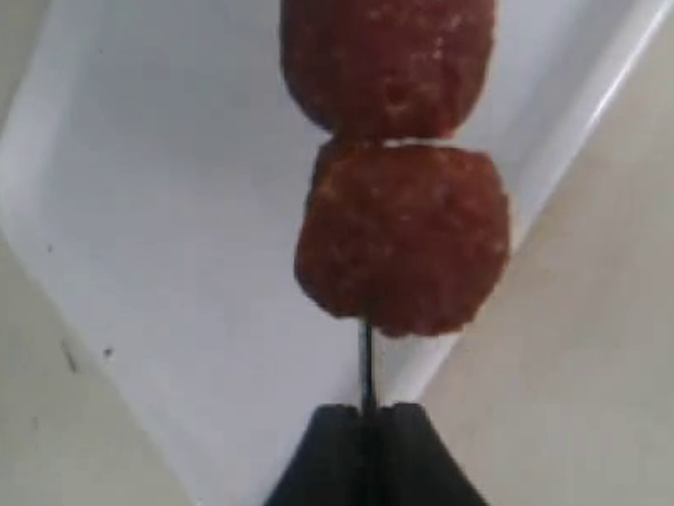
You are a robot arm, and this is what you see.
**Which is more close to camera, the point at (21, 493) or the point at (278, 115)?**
The point at (278, 115).

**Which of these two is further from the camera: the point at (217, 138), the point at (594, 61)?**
The point at (217, 138).

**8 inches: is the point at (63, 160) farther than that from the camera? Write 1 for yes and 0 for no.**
1

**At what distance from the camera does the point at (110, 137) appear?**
10.9 inches.

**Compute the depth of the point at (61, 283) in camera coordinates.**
11.4 inches.

